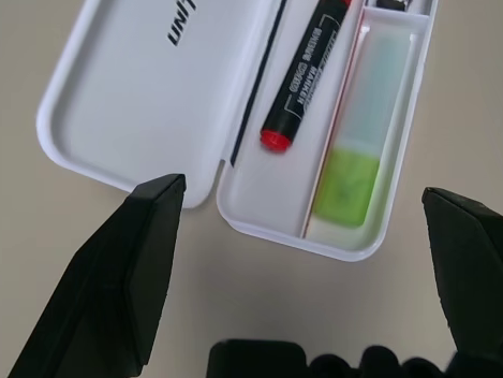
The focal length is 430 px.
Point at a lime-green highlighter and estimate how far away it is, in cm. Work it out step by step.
Pixel: (352, 164)
Opposite edges: (340, 119), (388, 132)
Span in pixels = √((388 - 340)² + (132 - 119)²) = 50 px
True span ≈ 2.6 cm
Depth = focal length · true span / span in pixels = 430 · 2.6 / 50 = 22.4 cm
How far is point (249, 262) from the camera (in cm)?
21.5
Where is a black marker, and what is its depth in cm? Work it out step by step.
Pixel: (278, 134)
Opposite edges: (298, 46), (326, 59)
Span in pixels = √((326 - 298)² + (59 - 46)²) = 31 px
True span ≈ 1.7 cm
Depth = focal length · true span / span in pixels = 430 · 1.7 / 31 = 23.6 cm
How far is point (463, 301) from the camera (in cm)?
9.5
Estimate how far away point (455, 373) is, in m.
0.061
